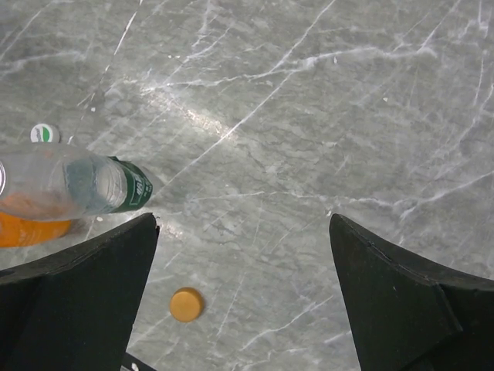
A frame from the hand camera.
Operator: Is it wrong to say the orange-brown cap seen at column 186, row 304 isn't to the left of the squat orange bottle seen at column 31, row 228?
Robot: No
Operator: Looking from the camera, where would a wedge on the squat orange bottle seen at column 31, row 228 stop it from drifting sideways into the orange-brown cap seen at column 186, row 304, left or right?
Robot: Right
